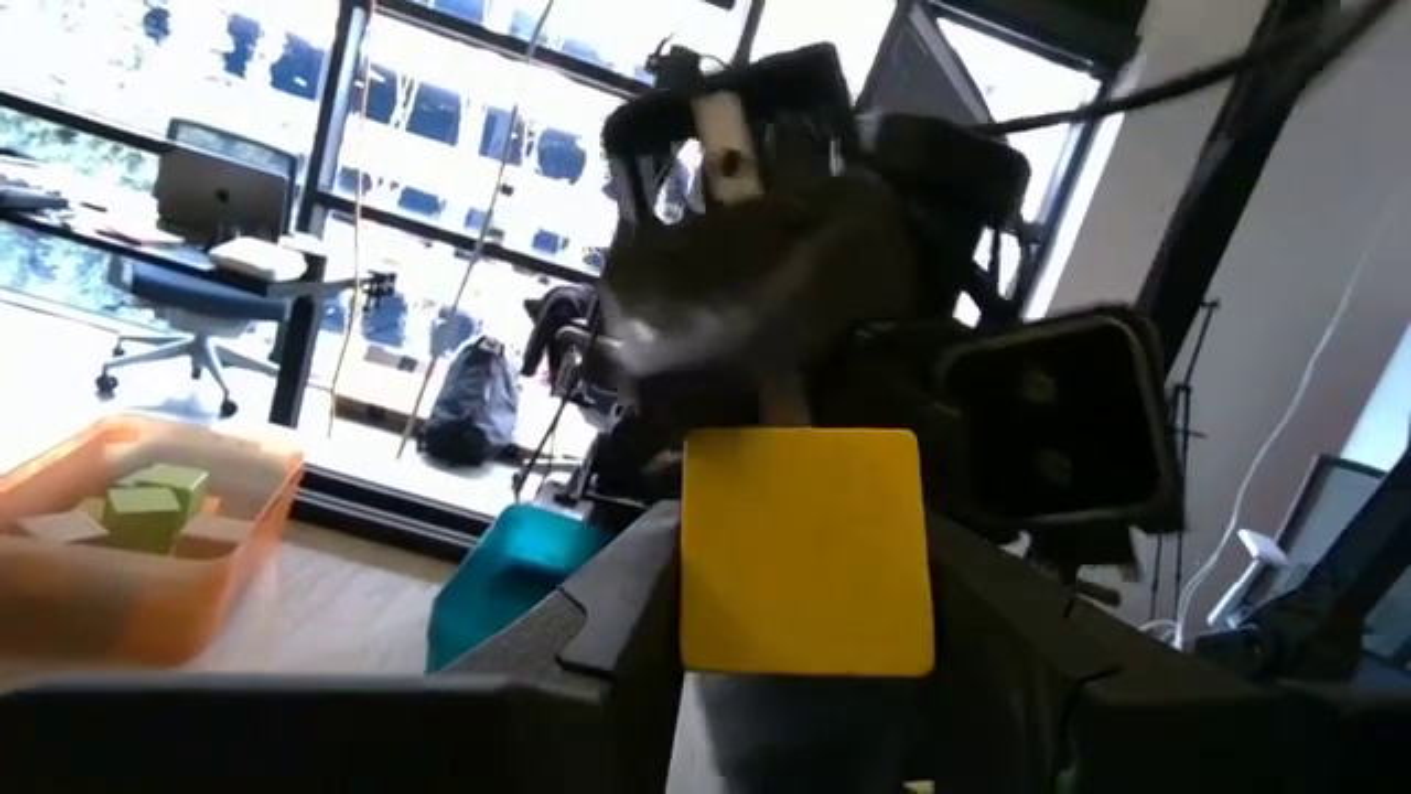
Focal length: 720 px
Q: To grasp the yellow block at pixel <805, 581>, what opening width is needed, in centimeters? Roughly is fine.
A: Probably around 3 cm.
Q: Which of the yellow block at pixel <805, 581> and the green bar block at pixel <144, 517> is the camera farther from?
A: That would be the green bar block.
